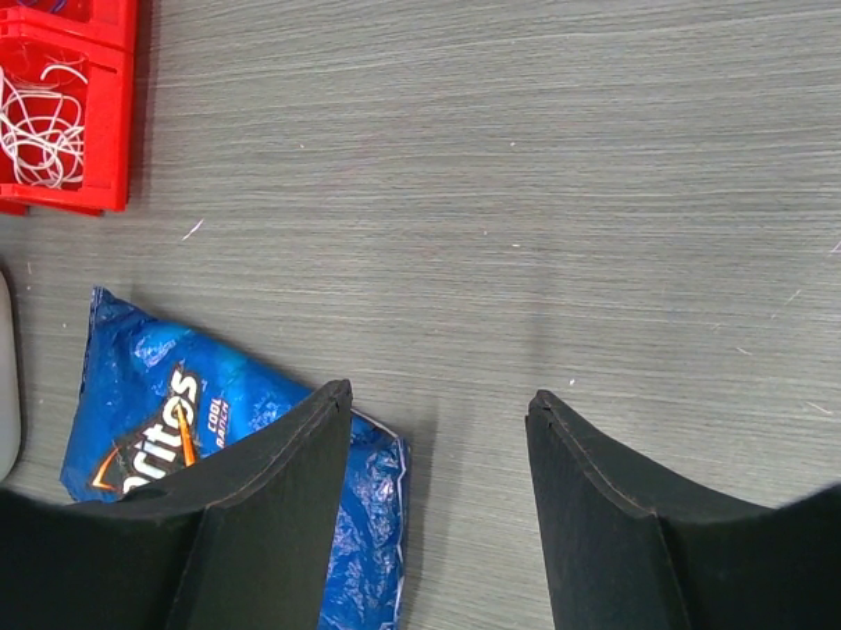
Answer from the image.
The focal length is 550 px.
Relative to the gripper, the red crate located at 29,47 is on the left.
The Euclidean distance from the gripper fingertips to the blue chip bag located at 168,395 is 13 in.
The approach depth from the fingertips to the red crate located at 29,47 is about 13 in.
